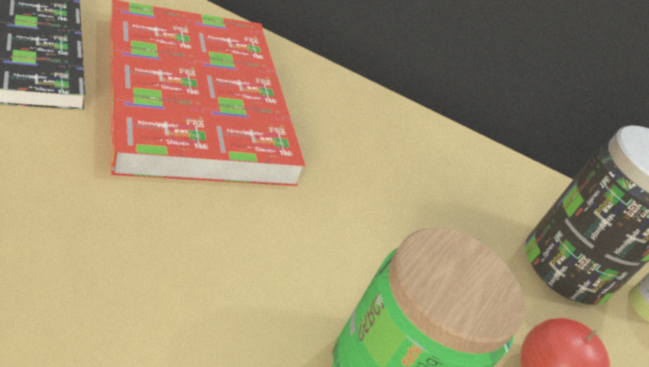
Q: The book near x=197, y=99 closer than the spot at x=478, y=314? (yes/no)
A: no
Q: The spot at x=12, y=131 closer than the spot at x=392, y=149? (yes/no)
A: yes
Q: The spot at x=14, y=283 closer than the jar near x=434, y=306? (yes/no)
A: no
Q: The spot at x=362, y=136 closer than the spot at x=564, y=248? (yes/no)
A: no
Q: Estimate the camera's range to the spot at x=53, y=118.
A: Somewhere near 49.9 cm.
